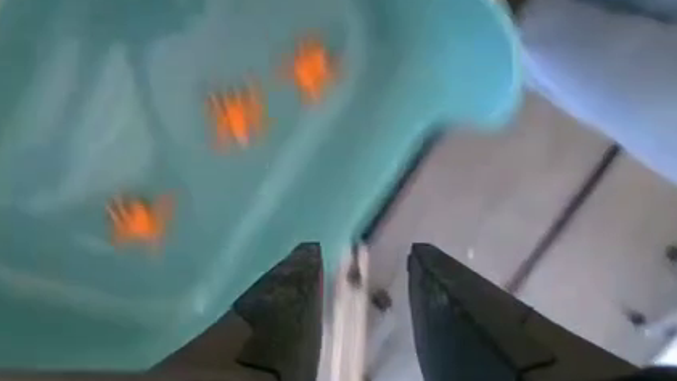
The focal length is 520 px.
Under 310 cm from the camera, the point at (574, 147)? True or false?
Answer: true
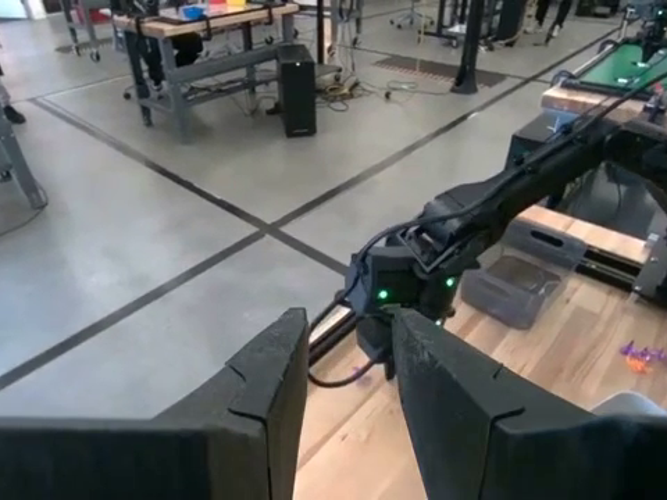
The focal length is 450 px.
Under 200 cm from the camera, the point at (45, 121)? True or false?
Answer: false
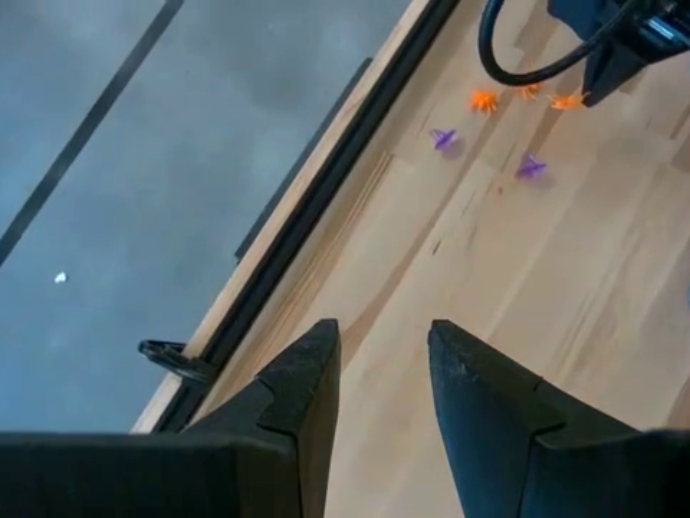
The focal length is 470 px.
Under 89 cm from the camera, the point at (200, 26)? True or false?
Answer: false
